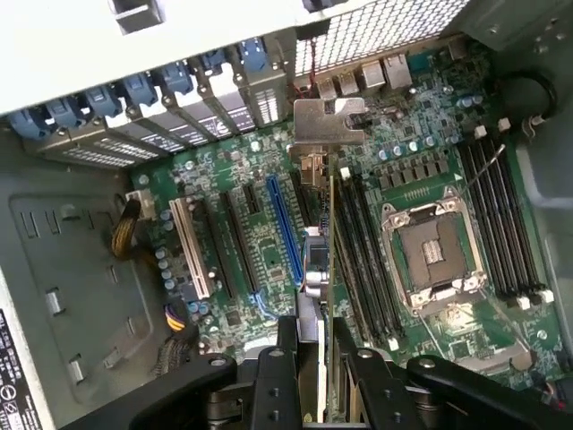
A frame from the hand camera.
### If the camera swivels sideways, in which direction, right or left, is the large green motherboard located at <410, 160> lost before it is ever centred?
Left.

### Compared with the spot now at the image centre, does the CPU socket slip out of the picture earlier or later when the camera turns left?
Earlier.

